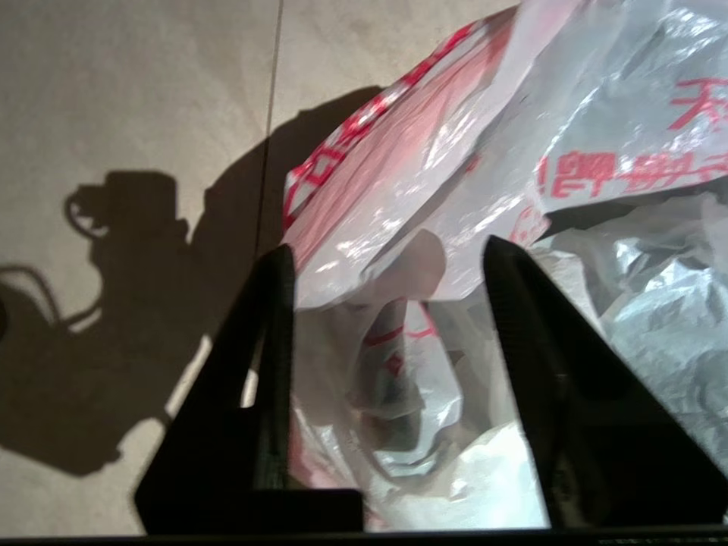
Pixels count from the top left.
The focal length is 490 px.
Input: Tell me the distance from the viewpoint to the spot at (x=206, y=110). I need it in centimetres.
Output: 44.0 cm
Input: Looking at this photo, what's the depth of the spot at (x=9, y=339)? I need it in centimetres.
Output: 39.9 cm
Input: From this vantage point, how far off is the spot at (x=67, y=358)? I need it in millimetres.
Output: 411 mm
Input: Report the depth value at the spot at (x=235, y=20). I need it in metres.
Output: 0.443 m
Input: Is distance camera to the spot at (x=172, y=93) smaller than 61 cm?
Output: yes
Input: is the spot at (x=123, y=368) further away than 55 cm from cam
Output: no
